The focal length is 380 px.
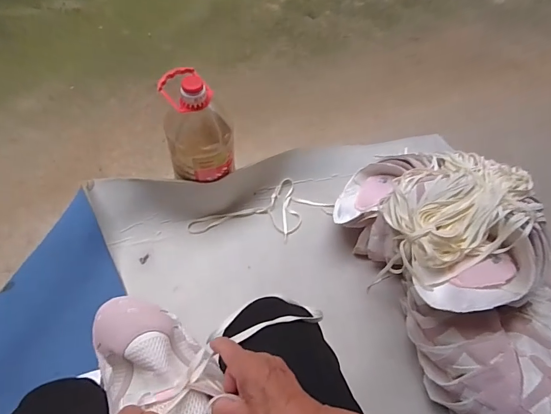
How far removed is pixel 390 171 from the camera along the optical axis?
0.897m

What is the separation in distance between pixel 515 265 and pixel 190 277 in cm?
66.3

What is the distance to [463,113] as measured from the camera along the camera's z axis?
1.374 meters

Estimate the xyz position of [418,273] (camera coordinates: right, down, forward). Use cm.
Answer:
(26.2, 12.3, 70.2)

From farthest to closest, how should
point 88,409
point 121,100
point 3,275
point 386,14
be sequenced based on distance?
point 386,14 → point 121,100 → point 3,275 → point 88,409

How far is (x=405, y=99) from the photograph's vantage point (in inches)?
50.85

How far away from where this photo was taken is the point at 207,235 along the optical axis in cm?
93.5

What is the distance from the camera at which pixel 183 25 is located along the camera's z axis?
4.715 feet

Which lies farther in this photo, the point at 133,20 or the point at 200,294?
the point at 133,20

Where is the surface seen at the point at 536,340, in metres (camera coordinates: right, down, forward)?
(0.495, 0.254, 0.731)

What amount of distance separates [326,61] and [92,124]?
806 mm

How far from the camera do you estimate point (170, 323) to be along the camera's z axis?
399 millimetres

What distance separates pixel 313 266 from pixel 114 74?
0.909m

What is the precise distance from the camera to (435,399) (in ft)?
2.360

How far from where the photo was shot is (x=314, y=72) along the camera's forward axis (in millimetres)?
1320

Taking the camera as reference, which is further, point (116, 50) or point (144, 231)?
point (116, 50)

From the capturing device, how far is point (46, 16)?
1376 mm

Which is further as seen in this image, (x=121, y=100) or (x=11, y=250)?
(x=121, y=100)

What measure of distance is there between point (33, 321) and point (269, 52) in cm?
107.4

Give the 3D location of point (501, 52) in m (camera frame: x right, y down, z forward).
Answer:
(0.799, -0.546, 1.371)

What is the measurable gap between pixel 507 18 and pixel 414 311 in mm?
1313

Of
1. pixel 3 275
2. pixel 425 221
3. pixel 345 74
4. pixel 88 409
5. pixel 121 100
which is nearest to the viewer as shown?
pixel 88 409

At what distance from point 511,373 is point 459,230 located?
0.835 ft
